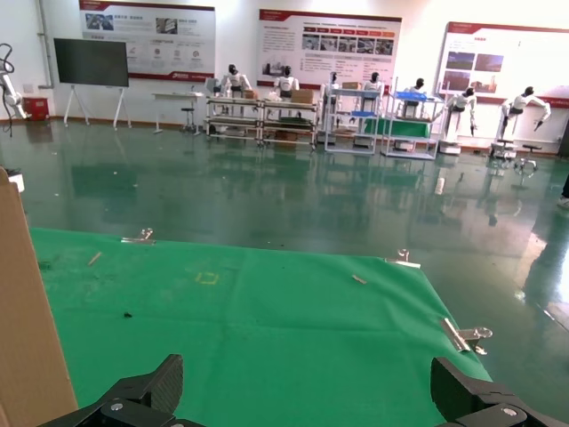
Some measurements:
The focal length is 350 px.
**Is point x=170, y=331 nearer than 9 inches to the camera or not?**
no

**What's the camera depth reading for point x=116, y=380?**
16.4 inches

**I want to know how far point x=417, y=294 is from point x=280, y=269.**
10.4 inches

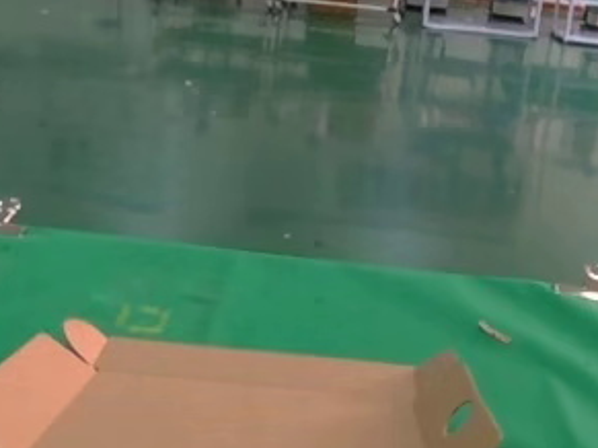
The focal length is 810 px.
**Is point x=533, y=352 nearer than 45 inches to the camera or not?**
yes

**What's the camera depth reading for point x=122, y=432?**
20.1 inches

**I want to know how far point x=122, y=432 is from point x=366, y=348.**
8.6 inches

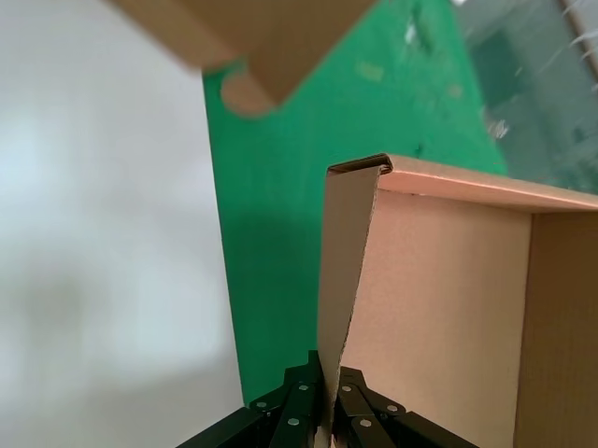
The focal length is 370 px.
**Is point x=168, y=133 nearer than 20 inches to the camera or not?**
yes

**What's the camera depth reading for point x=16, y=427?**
6.4 inches

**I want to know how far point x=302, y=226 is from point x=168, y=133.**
5.2 inches

